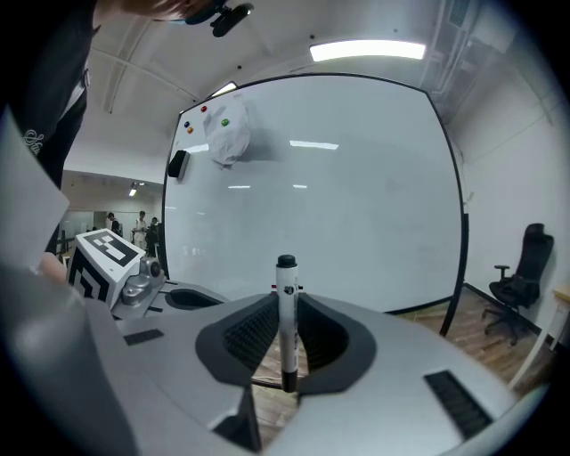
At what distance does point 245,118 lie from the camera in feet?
1.17

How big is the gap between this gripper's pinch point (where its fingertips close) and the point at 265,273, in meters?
0.30

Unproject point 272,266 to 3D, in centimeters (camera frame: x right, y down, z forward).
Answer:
(-4.2, 11.7, 38.7)

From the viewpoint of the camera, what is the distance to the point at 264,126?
393mm

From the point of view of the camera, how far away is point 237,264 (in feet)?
1.33

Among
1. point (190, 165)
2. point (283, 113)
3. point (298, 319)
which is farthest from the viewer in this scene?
point (190, 165)

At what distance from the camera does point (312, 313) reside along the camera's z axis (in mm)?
89

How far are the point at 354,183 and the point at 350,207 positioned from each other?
0.225 ft

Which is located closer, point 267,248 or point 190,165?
point 267,248

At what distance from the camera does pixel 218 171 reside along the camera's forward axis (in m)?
0.42

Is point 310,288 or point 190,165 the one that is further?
point 190,165

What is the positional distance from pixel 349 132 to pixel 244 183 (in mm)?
372

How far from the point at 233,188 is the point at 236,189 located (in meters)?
0.01

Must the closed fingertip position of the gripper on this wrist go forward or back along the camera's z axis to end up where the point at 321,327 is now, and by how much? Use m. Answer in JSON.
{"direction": "back", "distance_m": 0.030}

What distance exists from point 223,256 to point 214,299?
296mm

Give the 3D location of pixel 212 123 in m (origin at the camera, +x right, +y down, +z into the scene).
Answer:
(-0.300, -0.418, 0.421)

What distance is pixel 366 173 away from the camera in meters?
0.34

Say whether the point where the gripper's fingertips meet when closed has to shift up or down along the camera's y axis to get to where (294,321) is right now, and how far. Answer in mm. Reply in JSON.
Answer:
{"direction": "down", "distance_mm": 30}

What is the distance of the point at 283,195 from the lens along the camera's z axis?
1.255ft

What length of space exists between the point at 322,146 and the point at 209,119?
464mm

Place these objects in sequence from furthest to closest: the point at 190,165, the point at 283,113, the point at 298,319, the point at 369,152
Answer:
the point at 190,165 → the point at 283,113 → the point at 369,152 → the point at 298,319

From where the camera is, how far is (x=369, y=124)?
1.106ft

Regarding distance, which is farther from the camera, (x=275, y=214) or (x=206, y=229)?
(x=206, y=229)

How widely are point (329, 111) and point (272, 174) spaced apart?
0.30 metres

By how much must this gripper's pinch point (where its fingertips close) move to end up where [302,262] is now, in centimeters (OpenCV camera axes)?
(5.0, 4.7, 26.7)

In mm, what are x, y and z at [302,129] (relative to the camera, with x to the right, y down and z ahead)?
(49, -311, 373)

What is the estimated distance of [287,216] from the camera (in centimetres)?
38.1
